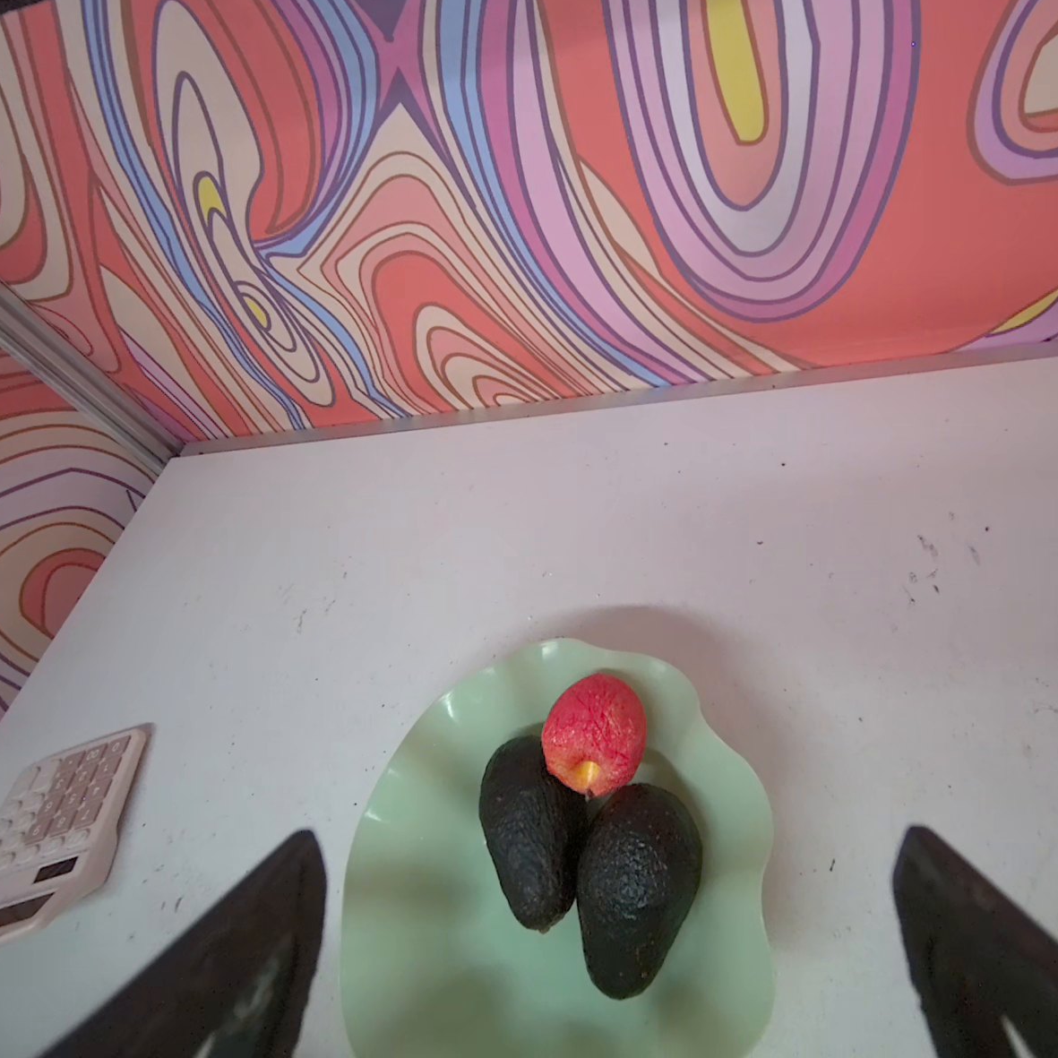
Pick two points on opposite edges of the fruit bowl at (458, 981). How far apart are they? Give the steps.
Physical size ≈ 22.8 cm
Edge pixels: (351, 848), (770, 848)
Apparent size = 770 - 351 = 419 px
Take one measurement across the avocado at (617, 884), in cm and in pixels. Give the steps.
Physical size ≈ 5.6 cm
Edge pixels: (578, 869), (687, 913)
Apparent size = √((687 - 578)² + (913 - 869)²) = 118 px
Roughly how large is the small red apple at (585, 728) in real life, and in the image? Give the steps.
Physical size ≈ 5.2 cm
Edge pixels: (551, 712), (642, 757)
Apparent size = √((642 - 551)² + (757 - 712)²) = 102 px
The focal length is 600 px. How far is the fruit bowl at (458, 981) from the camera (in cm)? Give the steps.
Distance = focal length · physical size / apparent size = 600 · 22.8 / 419 = 32.6 cm
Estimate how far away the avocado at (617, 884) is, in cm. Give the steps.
Distance = focal length · physical size / apparent size = 600 · 5.6 / 118 = 28.5 cm
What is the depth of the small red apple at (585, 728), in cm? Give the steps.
Distance = focal length · physical size / apparent size = 600 · 5.2 / 102 = 30.6 cm
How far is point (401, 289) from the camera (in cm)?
55.4
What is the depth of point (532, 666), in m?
0.370
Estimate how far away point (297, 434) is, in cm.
71.0
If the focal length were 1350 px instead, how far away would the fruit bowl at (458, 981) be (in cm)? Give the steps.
Distance = focal length · physical size / apparent size = 1350 · 22.8 / 419 = 73.5 cm
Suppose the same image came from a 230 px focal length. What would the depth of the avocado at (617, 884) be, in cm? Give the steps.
Distance = focal length · physical size / apparent size = 230 · 5.6 / 118 = 10.9 cm
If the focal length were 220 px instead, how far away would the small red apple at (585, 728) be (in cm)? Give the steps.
Distance = focal length · physical size / apparent size = 220 · 5.2 / 102 = 11.2 cm
